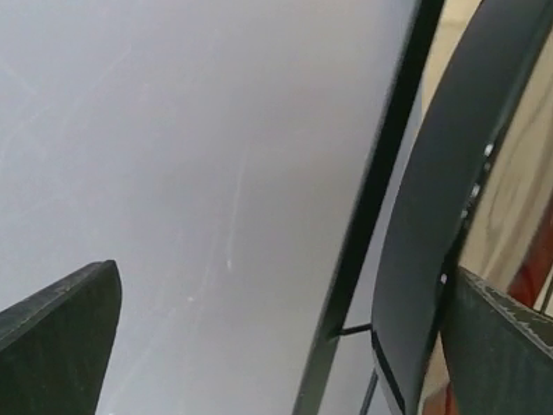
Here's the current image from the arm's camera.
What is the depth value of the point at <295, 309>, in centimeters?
32.8 cm

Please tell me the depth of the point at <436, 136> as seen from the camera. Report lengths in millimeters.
142 mm

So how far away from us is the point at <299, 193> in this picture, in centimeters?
32.0 cm

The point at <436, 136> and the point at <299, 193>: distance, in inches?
7.1 in

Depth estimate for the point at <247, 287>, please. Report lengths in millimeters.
302 mm

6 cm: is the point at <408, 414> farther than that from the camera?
yes

